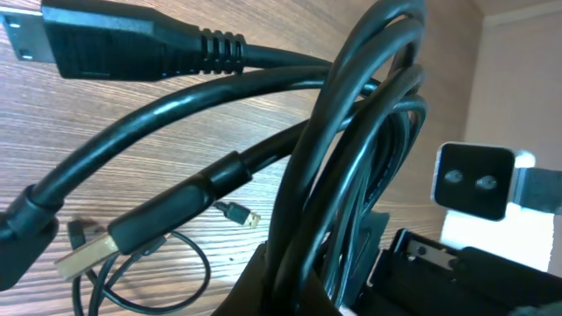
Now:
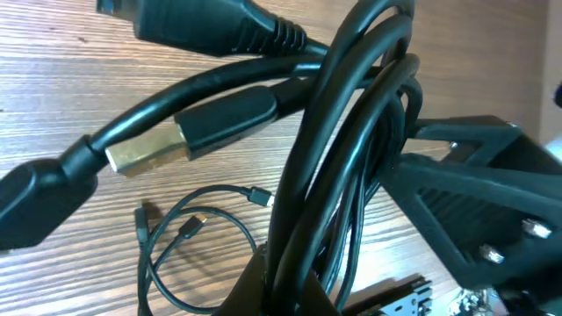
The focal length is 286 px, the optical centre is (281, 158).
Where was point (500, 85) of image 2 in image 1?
[428, 158]
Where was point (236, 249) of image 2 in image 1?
[162, 275]
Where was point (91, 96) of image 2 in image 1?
[41, 92]
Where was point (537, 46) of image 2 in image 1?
[459, 132]
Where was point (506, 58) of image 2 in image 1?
[435, 137]
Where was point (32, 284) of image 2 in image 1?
out of view
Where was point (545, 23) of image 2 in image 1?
[466, 115]
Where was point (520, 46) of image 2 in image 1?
[446, 129]
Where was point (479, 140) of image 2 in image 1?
moved
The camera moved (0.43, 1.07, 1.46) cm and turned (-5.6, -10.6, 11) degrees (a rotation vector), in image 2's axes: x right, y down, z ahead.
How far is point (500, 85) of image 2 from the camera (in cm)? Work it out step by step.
Match in image 1: (428, 158)
Lens distortion: small
With the camera's turn undone = (428, 158) rotated by (5.6, 10.6, -11) degrees = (499, 91)
Parallax in y = 91 − 85 = 6 px, too small to triangulate
Depth by eye ≈ 55.4 cm
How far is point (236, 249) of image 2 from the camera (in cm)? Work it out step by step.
Match in image 1: (162, 275)
Lens distortion: small
With the camera's turn undone = (162, 275) rotated by (5.6, 10.6, -11) degrees = (242, 253)
Parallax in x = 242 − 236 = 6 px, too small to triangulate
Depth by eye ≈ 33.6 cm
